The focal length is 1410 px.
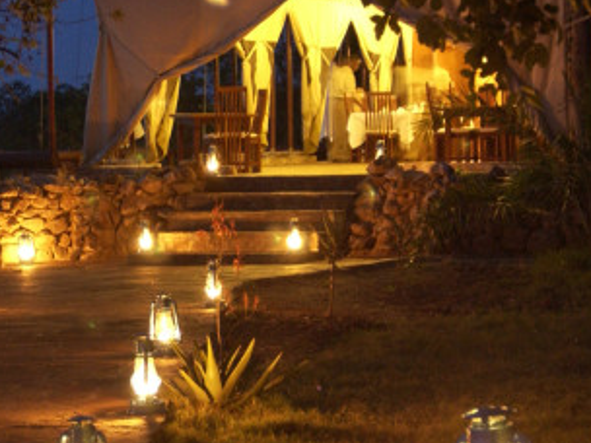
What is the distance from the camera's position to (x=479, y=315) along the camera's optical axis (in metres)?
9.25

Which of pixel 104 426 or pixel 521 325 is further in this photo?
pixel 521 325

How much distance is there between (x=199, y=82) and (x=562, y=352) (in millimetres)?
17220

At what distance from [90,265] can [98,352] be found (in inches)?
236

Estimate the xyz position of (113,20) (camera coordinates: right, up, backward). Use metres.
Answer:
(-2.15, 2.38, -16.57)

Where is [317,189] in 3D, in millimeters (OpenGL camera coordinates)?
(231, 342, -15136)

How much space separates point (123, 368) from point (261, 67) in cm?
1235

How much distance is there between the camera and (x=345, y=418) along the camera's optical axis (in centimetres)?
629

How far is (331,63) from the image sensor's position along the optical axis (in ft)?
66.5

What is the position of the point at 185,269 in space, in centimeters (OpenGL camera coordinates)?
(-105, -46, -1346)

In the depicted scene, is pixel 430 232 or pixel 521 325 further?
pixel 430 232

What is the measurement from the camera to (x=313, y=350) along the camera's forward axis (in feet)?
27.0

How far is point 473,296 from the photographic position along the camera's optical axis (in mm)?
10330

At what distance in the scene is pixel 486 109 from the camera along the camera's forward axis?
1204 cm

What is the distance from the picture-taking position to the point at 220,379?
6.76m

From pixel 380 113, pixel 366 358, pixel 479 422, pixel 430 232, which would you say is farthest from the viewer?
pixel 380 113

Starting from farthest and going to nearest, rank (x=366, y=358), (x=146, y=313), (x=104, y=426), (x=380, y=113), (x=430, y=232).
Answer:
(x=380, y=113)
(x=430, y=232)
(x=146, y=313)
(x=366, y=358)
(x=104, y=426)

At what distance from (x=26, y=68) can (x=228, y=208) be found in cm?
358

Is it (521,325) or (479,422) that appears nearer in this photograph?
(479,422)

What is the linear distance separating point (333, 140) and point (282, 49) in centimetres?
655

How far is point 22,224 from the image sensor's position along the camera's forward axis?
14.8 meters

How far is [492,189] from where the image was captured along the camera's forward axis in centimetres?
1329

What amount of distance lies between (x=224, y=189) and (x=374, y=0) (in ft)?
39.6
